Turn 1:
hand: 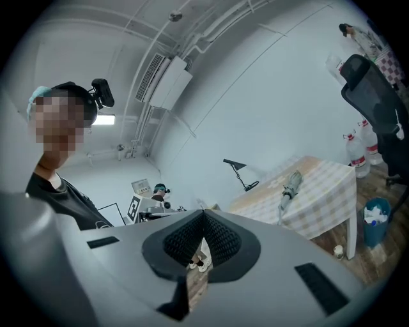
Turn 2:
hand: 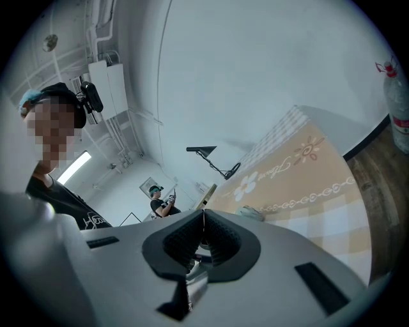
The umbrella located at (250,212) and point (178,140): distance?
1.435 metres
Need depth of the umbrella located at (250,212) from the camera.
0.204 metres
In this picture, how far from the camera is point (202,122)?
1.005 metres
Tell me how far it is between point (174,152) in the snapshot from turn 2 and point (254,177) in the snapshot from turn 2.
1.582 metres
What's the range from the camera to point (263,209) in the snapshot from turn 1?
0.522 metres
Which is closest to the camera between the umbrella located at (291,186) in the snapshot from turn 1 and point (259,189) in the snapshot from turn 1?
The umbrella located at (291,186) in the snapshot from turn 1
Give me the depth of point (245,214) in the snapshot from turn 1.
0.629 metres
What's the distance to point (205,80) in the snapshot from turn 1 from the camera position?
1.433 metres
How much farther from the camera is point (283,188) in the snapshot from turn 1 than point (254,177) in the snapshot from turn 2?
0.129 metres
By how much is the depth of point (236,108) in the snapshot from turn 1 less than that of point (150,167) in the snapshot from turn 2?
1.334 metres
